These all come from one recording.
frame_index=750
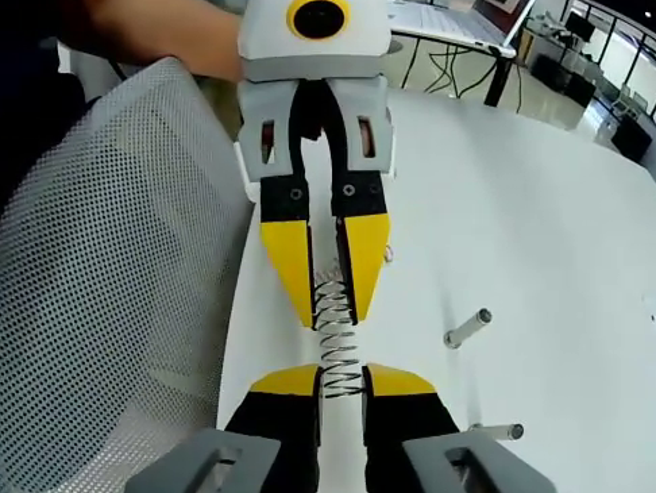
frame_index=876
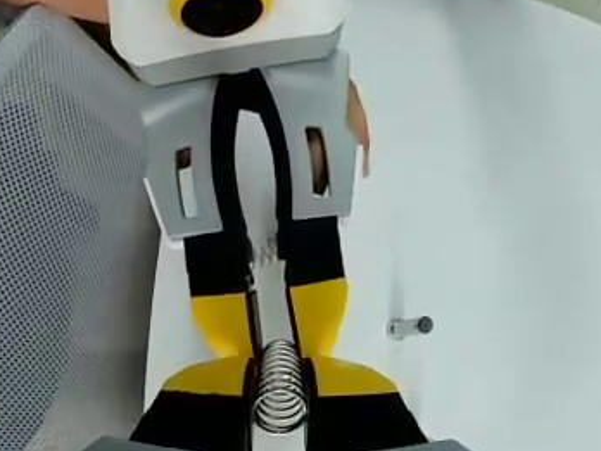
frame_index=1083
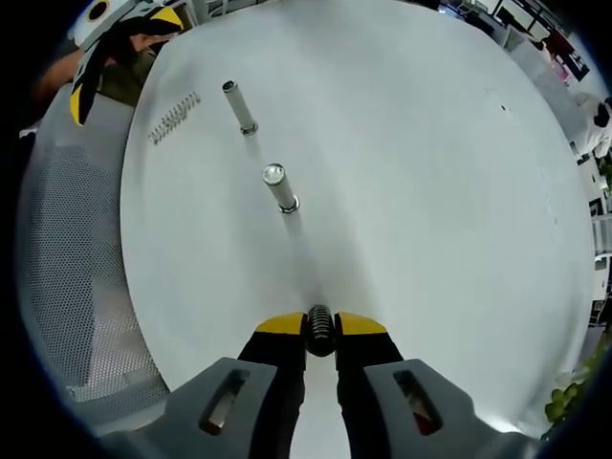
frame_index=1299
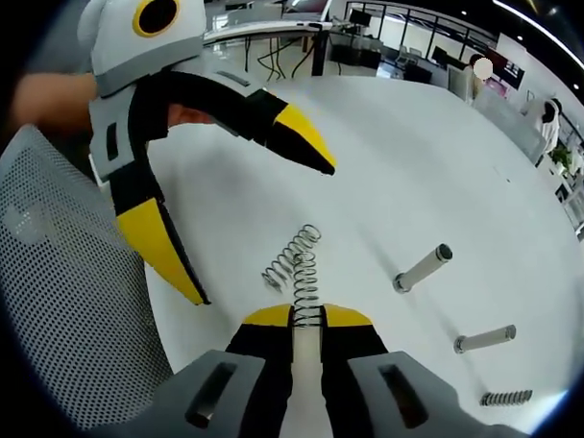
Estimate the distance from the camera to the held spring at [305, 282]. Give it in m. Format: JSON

{"estimate_m": 0.141}

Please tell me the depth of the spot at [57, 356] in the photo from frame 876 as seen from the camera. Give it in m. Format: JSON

{"estimate_m": 0.218}

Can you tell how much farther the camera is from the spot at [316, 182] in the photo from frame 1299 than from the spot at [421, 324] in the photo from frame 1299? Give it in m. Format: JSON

{"estimate_m": 0.083}

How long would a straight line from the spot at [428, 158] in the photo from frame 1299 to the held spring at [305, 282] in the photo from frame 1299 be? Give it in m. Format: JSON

{"estimate_m": 0.257}

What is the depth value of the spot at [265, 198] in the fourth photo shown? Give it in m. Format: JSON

{"estimate_m": 0.186}

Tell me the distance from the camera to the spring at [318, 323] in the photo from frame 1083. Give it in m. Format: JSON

{"estimate_m": 0.111}

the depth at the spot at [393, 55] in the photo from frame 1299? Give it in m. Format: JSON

{"estimate_m": 3.375}

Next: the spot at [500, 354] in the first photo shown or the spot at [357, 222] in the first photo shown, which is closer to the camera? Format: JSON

{"estimate": "spot at [357, 222] in the first photo shown"}

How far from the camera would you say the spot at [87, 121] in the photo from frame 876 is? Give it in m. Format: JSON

{"estimate_m": 0.232}

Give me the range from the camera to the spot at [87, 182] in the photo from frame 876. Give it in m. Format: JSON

{"estimate_m": 0.243}

